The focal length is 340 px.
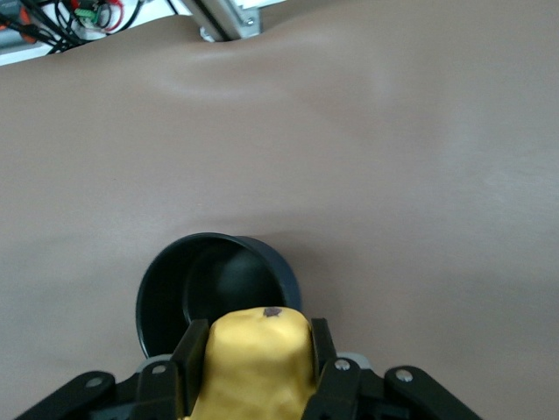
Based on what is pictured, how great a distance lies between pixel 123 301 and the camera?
1.520 feet

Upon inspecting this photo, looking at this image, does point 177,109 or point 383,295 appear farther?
point 177,109

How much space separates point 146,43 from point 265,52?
0.18 metres

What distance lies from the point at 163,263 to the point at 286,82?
256 mm

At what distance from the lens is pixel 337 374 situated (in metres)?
0.11

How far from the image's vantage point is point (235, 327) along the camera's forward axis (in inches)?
5.44

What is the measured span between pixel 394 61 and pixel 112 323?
1.617ft

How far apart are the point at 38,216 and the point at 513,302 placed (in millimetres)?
634

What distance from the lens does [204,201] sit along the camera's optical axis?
438mm

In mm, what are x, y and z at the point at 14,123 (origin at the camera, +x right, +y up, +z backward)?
(-419, 137, -534)

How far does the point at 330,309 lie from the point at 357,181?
15.0cm

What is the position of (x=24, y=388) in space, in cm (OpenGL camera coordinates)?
(-37.9, -26.6, -50.2)

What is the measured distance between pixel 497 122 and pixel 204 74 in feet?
1.15

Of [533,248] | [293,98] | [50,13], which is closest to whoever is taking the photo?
[533,248]

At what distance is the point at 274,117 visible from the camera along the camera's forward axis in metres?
0.42

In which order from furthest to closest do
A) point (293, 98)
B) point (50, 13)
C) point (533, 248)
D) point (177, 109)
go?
1. point (50, 13)
2. point (177, 109)
3. point (293, 98)
4. point (533, 248)

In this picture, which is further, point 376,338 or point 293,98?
point 293,98

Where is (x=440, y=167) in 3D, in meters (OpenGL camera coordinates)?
(0.174, 0.045, -0.364)

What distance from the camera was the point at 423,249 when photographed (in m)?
0.36

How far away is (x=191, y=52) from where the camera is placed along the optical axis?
0.45 m

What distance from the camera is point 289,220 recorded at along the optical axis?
15.98 inches

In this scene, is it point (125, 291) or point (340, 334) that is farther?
point (125, 291)

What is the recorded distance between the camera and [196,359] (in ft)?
0.44
